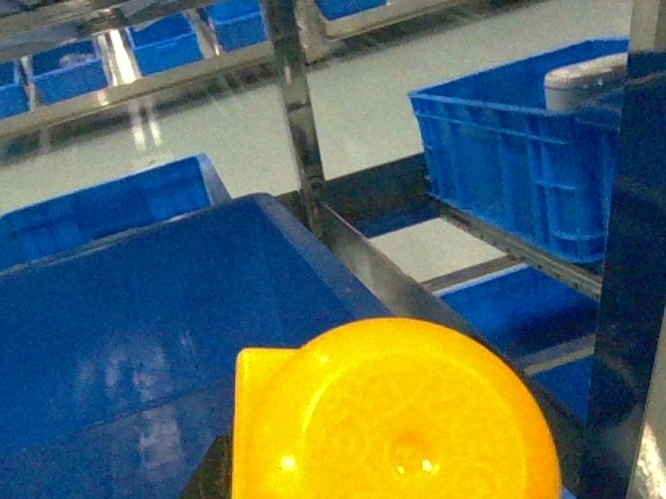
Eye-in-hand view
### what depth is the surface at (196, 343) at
587 millimeters.

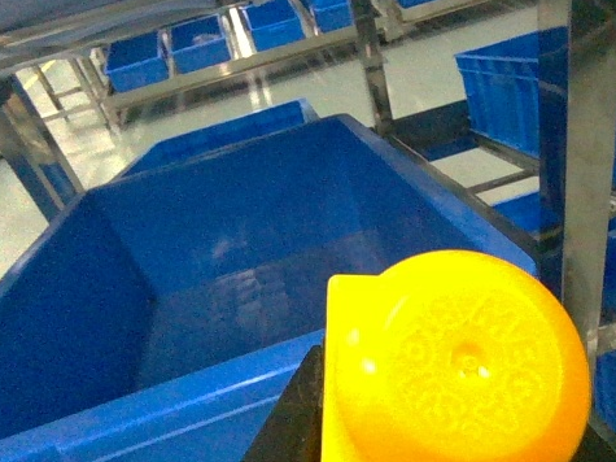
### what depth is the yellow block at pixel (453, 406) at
58 millimeters.

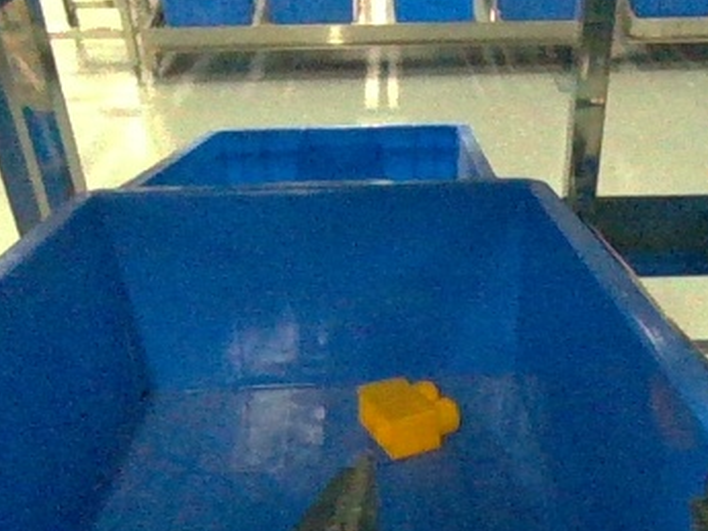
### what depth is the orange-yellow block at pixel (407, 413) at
582 millimeters.

